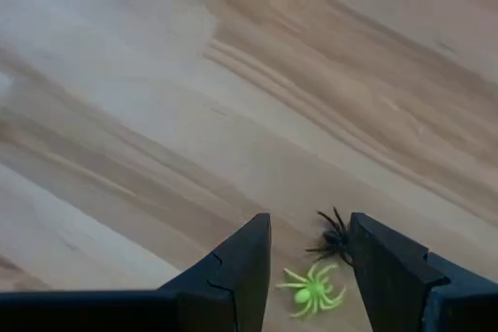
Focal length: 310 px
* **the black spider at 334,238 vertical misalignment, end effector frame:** 1.3 inches down.
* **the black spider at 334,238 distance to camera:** 6.3 inches.
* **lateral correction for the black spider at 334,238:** Right.
